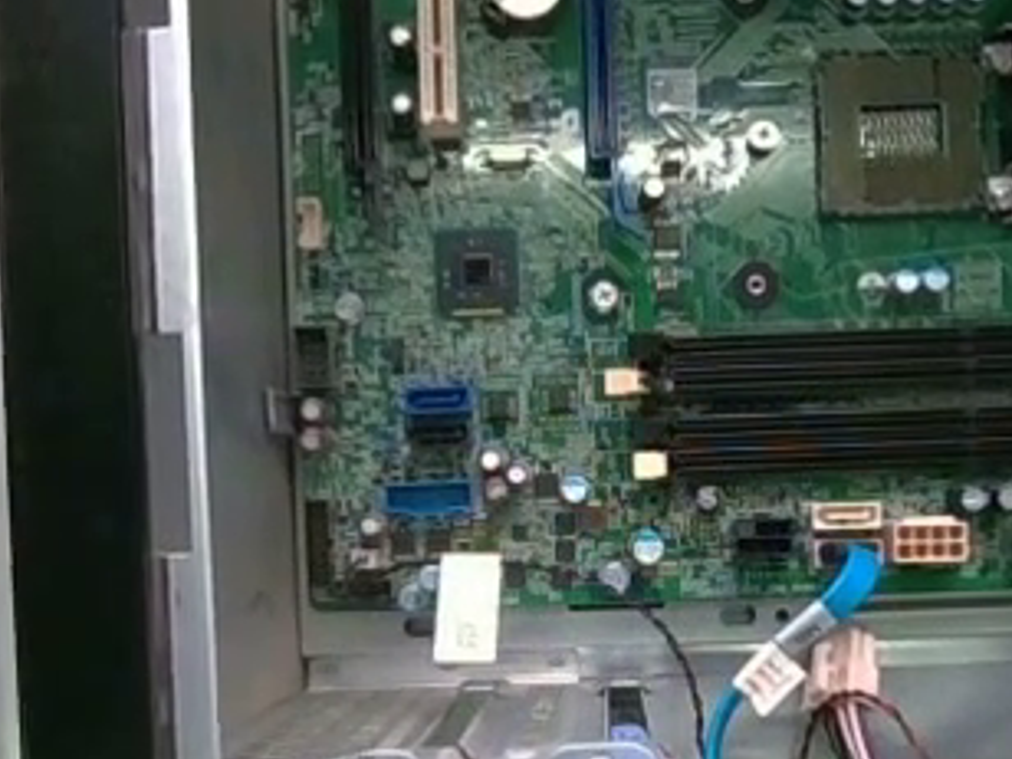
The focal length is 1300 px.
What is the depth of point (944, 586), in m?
0.333
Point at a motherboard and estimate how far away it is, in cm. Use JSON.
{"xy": [701, 284], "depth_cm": 33.3}
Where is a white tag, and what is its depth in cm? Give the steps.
Position in the image: (468, 609)
Endpoints: (465, 660), (471, 552)
Size in the image = √((471 - 465)² + (660 - 552)²) = 108 px
True size ≈ 2.4 cm
Depth = focal length · true size / size in the image = 1300 · 2.4 / 108 = 28.9 cm
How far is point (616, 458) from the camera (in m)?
0.334
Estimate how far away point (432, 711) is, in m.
0.287
